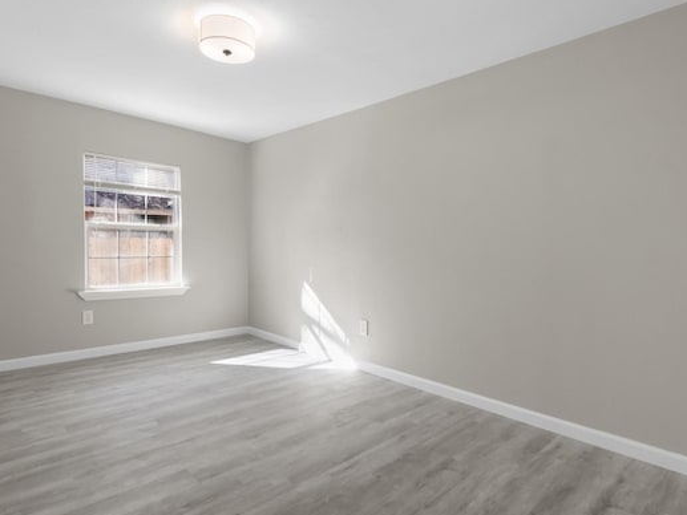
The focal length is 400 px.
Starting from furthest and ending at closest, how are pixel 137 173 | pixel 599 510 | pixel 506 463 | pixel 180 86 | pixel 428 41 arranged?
pixel 137 173
pixel 180 86
pixel 428 41
pixel 506 463
pixel 599 510

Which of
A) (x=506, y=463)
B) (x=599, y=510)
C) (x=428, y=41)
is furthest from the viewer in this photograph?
(x=428, y=41)

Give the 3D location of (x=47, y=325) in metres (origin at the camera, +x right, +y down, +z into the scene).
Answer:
(-2.82, 0.65, 3.71)

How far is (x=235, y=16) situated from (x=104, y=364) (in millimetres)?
3326

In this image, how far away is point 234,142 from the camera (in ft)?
16.9

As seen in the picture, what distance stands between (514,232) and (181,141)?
3778 mm

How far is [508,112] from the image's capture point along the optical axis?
2882 mm

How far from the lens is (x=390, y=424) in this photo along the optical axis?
2.69m

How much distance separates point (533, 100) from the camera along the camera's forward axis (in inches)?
109

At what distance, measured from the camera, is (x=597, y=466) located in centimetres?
223

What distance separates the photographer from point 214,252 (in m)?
4.97

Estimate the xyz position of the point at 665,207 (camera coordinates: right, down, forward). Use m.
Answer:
(1.77, -0.27, 2.27)

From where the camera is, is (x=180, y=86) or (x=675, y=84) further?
(x=180, y=86)

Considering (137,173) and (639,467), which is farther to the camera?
(137,173)

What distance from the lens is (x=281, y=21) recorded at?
7.90ft

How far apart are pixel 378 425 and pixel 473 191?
182 centimetres

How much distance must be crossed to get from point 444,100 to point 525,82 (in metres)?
0.62

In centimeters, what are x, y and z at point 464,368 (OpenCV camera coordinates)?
(93, 85, 311)

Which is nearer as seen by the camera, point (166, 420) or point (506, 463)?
point (506, 463)

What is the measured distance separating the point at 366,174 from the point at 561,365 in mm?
2244

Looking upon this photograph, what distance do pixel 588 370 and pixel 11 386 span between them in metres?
4.25

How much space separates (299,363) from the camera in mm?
4054

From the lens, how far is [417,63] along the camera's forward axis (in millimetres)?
2928
